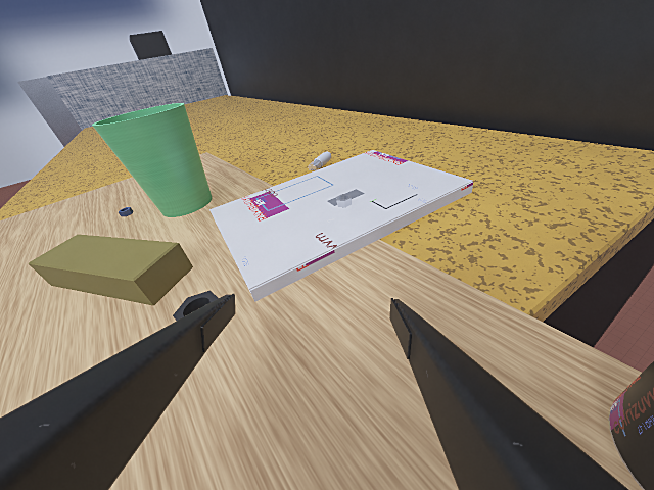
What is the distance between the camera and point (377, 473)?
102mm

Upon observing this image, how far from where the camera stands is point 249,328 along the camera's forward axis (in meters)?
0.167

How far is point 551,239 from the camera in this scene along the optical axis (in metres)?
0.190

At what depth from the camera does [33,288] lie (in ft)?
0.788

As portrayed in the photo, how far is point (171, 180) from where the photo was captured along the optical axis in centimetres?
28.5

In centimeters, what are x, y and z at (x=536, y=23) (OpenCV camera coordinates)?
(24.9, -26.3, 32.3)

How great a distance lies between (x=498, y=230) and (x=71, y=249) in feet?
1.138

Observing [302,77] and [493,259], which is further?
[302,77]

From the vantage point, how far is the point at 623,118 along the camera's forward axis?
0.971 ft

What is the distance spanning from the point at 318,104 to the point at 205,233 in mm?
670

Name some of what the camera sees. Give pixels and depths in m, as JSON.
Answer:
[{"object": "book", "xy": [324, 231], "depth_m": 0.219}, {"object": "cup", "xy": [160, 156], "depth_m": 0.268}, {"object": "plug", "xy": [320, 161], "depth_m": 0.362}, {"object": "nut", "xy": [343, 200], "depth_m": 0.241}, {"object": "block", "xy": [114, 266], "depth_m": 0.196}]

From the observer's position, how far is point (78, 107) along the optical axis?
1209 mm

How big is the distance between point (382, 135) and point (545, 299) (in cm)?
36.4

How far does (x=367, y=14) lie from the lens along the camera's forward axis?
1.706 feet

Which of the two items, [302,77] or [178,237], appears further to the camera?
[302,77]

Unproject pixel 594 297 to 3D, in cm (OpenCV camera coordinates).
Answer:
(39.0, 7.7, 39.6)

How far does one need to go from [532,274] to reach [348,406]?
0.138m

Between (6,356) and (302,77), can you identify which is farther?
(302,77)
